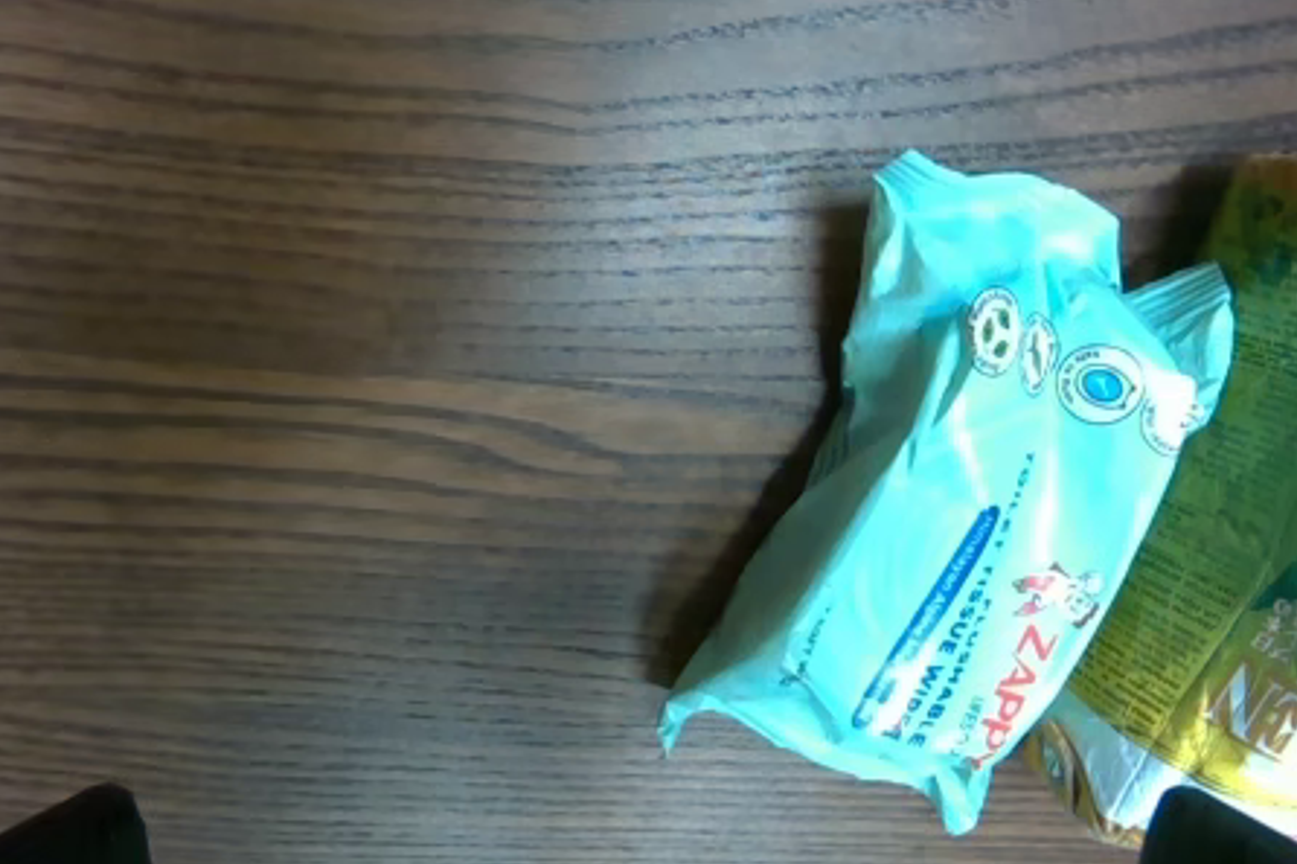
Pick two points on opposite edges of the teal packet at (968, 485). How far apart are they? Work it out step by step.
Real size ≈ 11.6 cm
Edge pixels: (852, 775), (1084, 197)
Apparent size = √((1084 - 852)² + (775 - 197)²) = 623 px
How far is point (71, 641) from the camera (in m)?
0.192
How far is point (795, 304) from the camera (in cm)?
18.6
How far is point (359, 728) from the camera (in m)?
0.204
